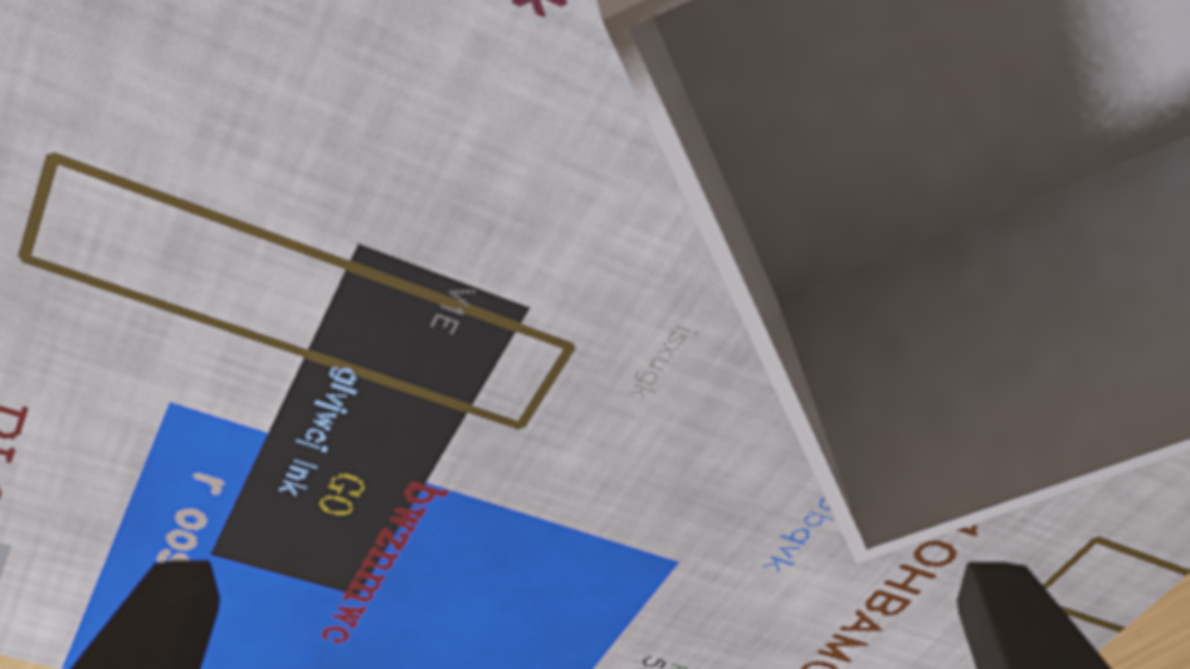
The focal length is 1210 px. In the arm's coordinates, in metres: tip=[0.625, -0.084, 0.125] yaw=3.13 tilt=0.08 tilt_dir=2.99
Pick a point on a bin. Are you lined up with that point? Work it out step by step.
Bin: pixel (926, 151)
Going straight down, the gripper lands at: (532, 88)
Offset right in the picture: about 0.092 m
Offset up in the picture: about -0.020 m
Picture right, in the arm's axes = (cos(yaw), sin(yaw)) = (cos(3.13), sin(3.13)) = (-1.000, 0.012)
Picture up, in the arm's axes = (-sin(yaw), cos(yaw)) = (-0.012, -1.000)
Move = offset right * picture right + offset up * picture up = 0.092 * (-1.000, 0.012) + (-0.020) * (-0.012, -1.000) = (-0.092, 0.021) m
Target = tip + move = (0.625, -0.084) + (-0.092, 0.021) = (0.533, -0.063) m
Distance to move = sqrt((-0.092)^2 + 0.021^2) = 0.094 m
Lined up (within 0.02 m)? 0.094 >= 0.02, so no
